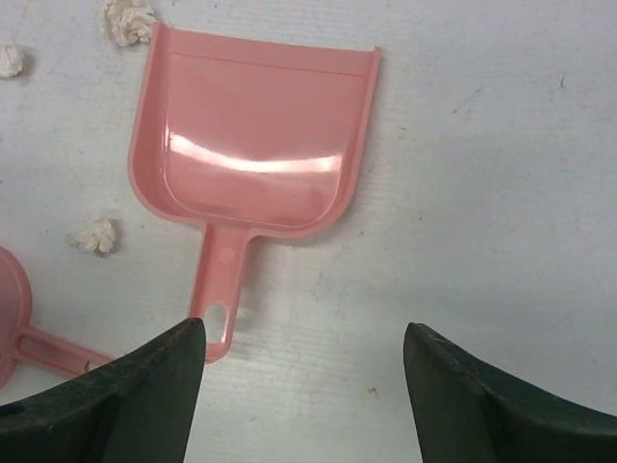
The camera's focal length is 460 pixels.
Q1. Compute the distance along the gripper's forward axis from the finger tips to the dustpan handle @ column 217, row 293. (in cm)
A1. 8.2 cm

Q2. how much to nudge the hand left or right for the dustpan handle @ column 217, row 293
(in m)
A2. 0.053 m to the left

